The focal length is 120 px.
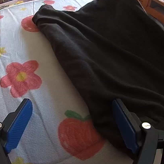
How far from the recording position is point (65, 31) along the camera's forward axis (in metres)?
0.178

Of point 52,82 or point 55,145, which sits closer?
point 55,145

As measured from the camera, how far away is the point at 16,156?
0.290 ft

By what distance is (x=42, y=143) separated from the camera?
101 millimetres

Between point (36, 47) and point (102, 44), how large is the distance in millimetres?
98

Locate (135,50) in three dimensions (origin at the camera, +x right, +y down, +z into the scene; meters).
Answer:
(0.078, -0.044, 0.163)

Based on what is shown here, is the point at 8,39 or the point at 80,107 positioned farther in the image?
the point at 8,39

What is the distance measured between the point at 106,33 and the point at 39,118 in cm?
15.2

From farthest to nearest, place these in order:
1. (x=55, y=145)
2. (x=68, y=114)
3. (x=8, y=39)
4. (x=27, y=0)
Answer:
(x=27, y=0) > (x=8, y=39) > (x=68, y=114) > (x=55, y=145)

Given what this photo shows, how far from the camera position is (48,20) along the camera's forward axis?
19.0cm

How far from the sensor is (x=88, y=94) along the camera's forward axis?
124 millimetres

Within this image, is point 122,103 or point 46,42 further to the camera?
point 46,42

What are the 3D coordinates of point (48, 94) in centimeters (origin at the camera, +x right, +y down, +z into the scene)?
(-3.6, 1.3, 13.1)

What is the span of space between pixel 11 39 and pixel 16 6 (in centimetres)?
16.5

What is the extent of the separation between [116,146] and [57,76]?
0.339ft

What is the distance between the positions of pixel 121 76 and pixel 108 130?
0.219ft

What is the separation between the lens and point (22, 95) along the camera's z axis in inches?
4.93

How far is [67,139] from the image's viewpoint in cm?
10.7

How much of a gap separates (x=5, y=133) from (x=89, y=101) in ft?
0.269

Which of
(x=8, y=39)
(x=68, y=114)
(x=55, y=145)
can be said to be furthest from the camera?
(x=8, y=39)

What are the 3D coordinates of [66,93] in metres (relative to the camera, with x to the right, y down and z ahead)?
(-0.017, 0.013, 0.135)

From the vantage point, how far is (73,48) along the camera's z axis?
5.94 inches

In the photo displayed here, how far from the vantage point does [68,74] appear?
144mm
